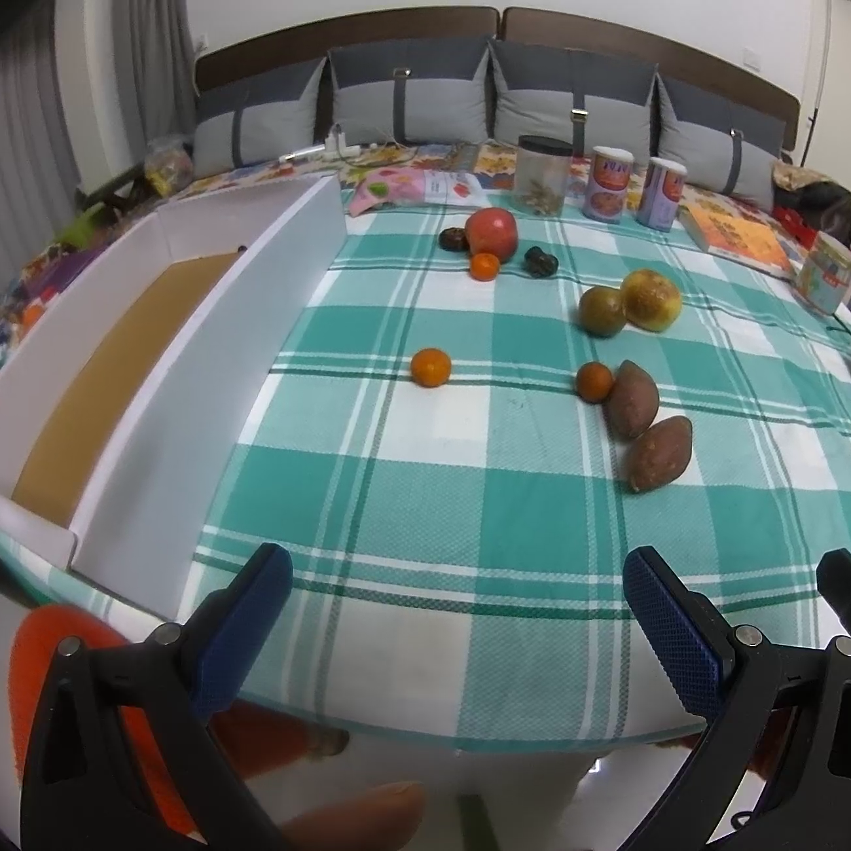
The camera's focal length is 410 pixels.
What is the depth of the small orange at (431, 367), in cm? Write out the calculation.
True size: about 3.1 cm
Opposite edges: (410, 367), (450, 367)
Apparent size = 450 - 410 = 40 px
Depth = focal length * true size / apparent size = 410 * 3.1 / 40 = 31.8 cm
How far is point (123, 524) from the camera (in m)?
0.16
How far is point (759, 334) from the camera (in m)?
0.39
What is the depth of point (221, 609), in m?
0.07
